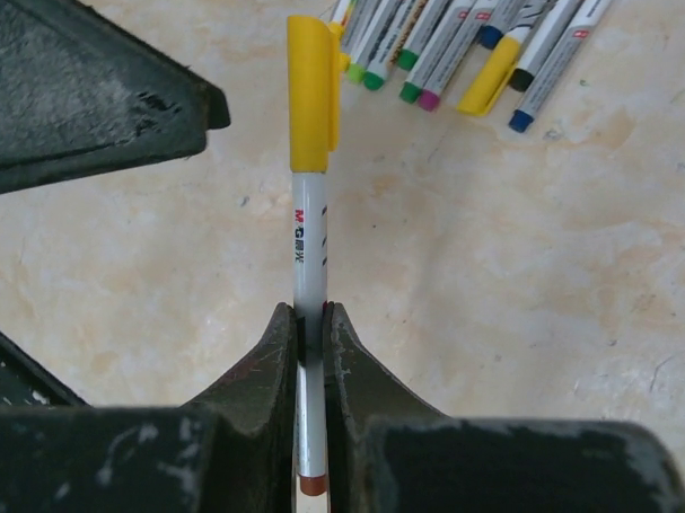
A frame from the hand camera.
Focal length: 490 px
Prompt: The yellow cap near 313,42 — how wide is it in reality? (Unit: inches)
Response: I'd estimate 0.6 in.

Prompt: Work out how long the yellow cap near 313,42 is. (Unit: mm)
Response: Approximately 41 mm.

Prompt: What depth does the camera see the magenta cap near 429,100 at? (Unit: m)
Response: The depth is 0.250 m.

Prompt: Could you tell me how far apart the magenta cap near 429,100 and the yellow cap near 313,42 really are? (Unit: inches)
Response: 5.2 in

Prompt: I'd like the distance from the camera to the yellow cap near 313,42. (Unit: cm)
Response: About 13.1 cm from the camera.

